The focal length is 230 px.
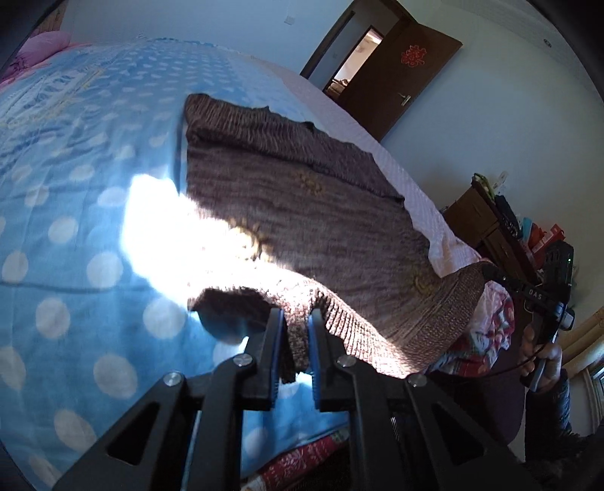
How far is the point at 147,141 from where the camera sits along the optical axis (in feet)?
0.704

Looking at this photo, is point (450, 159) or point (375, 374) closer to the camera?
point (375, 374)

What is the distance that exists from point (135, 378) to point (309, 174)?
318 mm

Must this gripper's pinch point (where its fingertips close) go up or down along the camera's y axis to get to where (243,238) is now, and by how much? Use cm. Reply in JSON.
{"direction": "up", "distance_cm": 5.2}

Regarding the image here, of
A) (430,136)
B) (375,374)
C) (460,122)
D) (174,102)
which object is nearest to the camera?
(375,374)

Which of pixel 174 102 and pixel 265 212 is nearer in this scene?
pixel 265 212

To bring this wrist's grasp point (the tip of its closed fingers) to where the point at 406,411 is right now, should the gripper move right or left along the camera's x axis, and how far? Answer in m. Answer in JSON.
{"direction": "right", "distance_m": 0.036}

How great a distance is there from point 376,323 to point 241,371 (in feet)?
0.686

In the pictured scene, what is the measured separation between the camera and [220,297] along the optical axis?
0.142 m

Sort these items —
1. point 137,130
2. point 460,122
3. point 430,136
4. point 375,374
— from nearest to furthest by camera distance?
point 375,374
point 137,130
point 460,122
point 430,136

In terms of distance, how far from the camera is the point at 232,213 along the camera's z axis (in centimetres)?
20.7

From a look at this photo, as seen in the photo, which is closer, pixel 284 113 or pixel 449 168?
pixel 284 113

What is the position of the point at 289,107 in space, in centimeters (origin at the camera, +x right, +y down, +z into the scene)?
(-1.5, -39.8, 51.8)

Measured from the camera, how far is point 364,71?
210.1 cm

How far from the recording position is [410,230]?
1.294 feet

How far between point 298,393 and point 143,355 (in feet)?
0.408

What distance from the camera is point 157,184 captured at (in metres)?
0.186

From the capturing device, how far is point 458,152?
1586 mm

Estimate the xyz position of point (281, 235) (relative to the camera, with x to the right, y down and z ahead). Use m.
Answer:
(-0.013, -0.022, 0.226)

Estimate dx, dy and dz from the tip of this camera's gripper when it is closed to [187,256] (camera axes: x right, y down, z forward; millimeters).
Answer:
(-84, -36, 36)

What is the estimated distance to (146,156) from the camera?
201mm

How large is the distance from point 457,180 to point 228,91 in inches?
81.85

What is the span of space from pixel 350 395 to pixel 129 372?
0.134 m

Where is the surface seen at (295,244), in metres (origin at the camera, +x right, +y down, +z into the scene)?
(0.000, -0.014, 0.229)

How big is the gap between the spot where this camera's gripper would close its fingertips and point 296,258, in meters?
0.096

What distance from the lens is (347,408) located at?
0.064 meters

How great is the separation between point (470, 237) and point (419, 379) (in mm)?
1602
